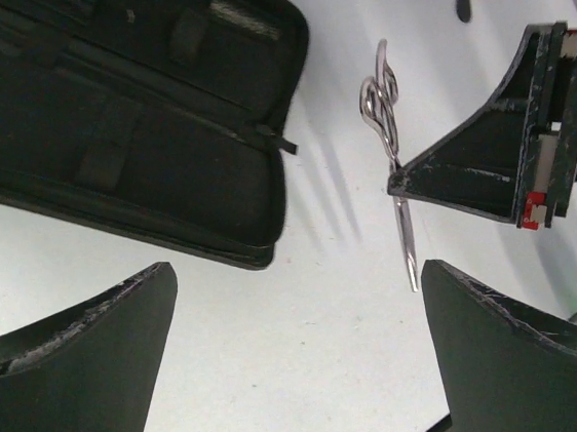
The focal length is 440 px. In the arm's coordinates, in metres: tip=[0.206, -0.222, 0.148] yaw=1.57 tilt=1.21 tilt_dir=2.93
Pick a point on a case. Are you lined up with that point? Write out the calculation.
Case: pixel (70, 105)
Spot straight below the gripper: (188, 307)
Error right in the image ≈ -0.079 m
Error up in the image ≈ 0.107 m
Image right, in the arm's axes = (cos(yaw), sin(yaw)) = (cos(1.57), sin(1.57)) = (0.001, 1.000)
Image up, in the arm's axes = (-sin(yaw), cos(yaw)) = (-1.000, 0.001)
Move = error right × image right + error up × image up = -0.079 × (0.001, 1.000) + 0.107 × (-1.000, 0.001) = (-0.107, -0.079) m
New position = tip + move = (0.206, -0.222) + (-0.107, -0.079) = (0.099, -0.301) m
Distance to move = √((-0.107)² + (-0.079)²) = 0.133 m
Lined up (within 0.02 m)? 0.133 ≥ 0.02, so no
